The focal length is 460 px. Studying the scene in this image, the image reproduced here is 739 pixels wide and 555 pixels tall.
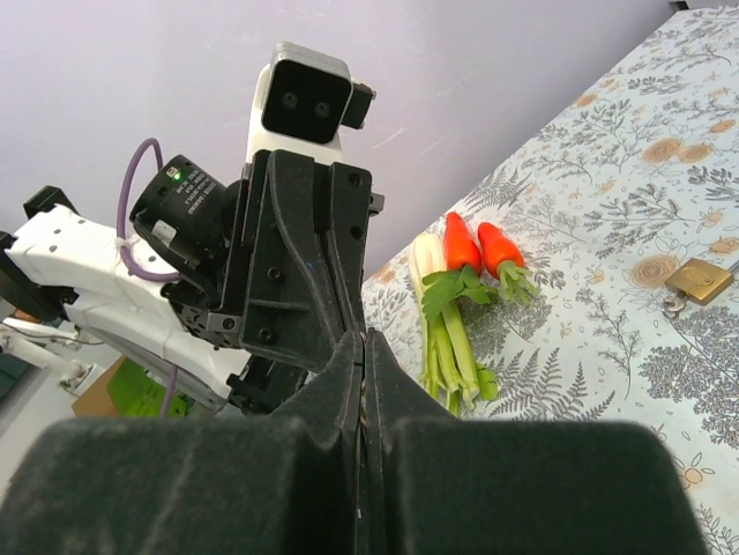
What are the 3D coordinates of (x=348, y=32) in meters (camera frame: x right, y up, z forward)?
(-0.032, 0.365, 0.660)

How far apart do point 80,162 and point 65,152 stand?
0.075 feet

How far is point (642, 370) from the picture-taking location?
0.357 meters

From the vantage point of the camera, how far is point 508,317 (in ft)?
1.631

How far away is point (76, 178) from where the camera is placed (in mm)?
679

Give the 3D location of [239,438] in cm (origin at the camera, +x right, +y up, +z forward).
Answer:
(-1.0, -1.2, 3.4)

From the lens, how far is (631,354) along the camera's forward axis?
1.221 feet

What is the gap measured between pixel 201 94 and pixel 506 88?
47.7cm

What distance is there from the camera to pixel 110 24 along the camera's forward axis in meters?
0.602

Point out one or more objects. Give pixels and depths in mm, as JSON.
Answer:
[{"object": "brass padlock", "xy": [698, 282], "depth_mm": 362}]

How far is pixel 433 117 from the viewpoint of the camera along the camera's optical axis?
736 mm

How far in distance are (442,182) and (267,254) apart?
0.615 metres

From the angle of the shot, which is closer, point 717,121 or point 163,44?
point 717,121

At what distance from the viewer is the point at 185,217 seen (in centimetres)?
27.7

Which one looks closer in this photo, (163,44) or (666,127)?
(666,127)

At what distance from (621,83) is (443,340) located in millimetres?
480

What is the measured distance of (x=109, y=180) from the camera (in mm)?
689
